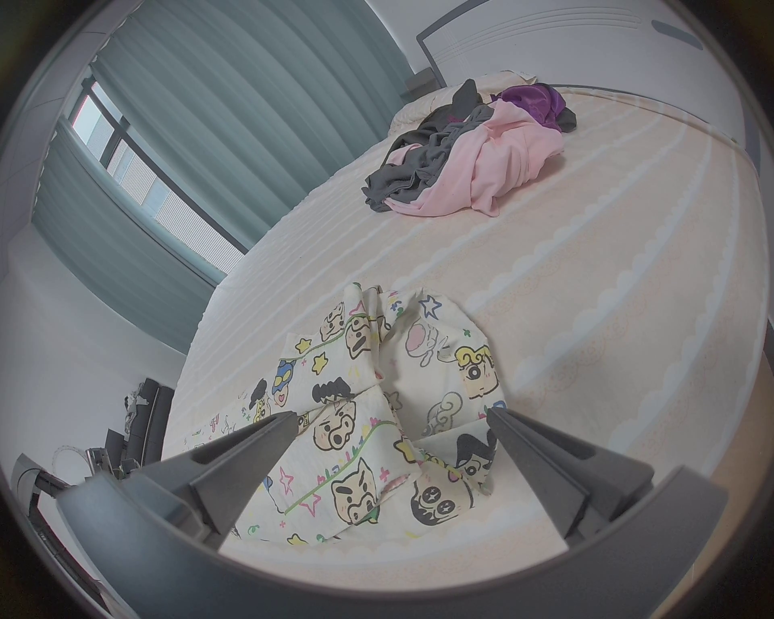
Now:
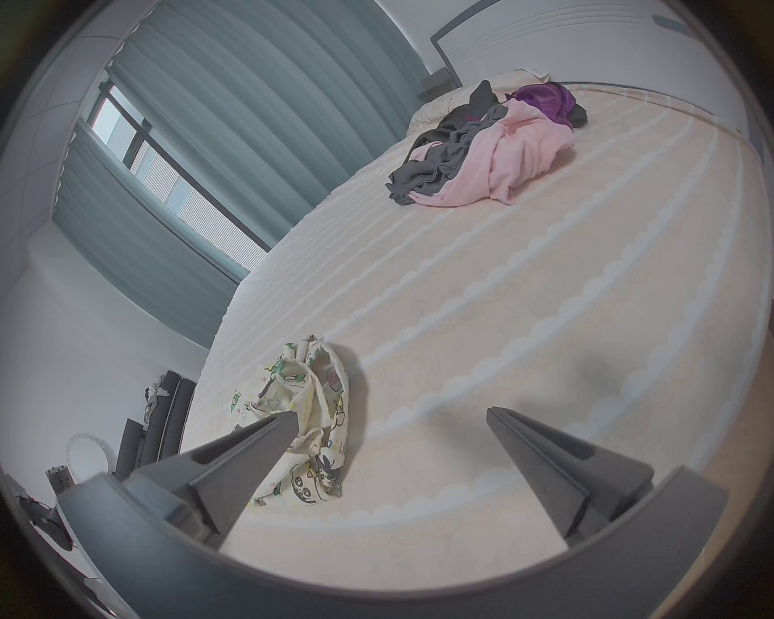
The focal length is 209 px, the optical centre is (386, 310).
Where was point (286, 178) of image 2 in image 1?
[263, 178]
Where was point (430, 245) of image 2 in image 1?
[405, 260]
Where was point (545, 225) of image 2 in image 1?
[532, 242]
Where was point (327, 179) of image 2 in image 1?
[307, 181]
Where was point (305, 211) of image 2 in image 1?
[282, 213]
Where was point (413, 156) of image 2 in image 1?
[390, 159]
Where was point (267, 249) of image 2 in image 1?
[244, 252]
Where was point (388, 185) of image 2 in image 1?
[365, 189]
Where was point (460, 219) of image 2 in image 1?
[439, 231]
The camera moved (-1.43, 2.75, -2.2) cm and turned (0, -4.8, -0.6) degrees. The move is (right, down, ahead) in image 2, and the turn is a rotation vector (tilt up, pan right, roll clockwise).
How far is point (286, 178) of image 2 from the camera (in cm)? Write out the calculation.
Same point in image 1: (263, 178)
Lens distortion: too large to triangulate
Depth ≈ 122.9 cm
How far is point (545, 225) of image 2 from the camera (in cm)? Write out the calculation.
Same point in image 1: (532, 242)
Lens distortion: too large to triangulate
Depth ≈ 18.6 cm
